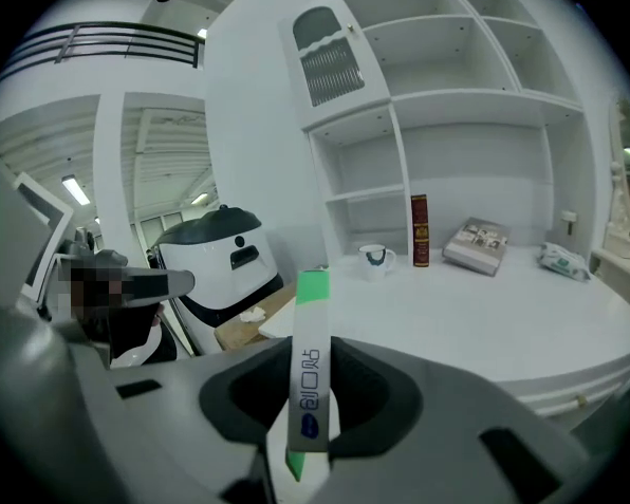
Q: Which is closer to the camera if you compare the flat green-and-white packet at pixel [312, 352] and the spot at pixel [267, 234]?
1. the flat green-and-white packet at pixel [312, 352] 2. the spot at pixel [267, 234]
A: 1.
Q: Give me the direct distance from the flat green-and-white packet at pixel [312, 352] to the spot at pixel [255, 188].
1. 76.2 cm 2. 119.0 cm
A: 2.
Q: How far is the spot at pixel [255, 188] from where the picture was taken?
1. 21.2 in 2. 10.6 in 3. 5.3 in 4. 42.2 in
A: 4.
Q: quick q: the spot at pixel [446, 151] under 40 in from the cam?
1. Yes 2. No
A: 1.
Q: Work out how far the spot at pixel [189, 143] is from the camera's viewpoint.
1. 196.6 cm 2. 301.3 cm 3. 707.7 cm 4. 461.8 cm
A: 1.
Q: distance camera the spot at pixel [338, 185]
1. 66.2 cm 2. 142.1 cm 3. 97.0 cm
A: 1.
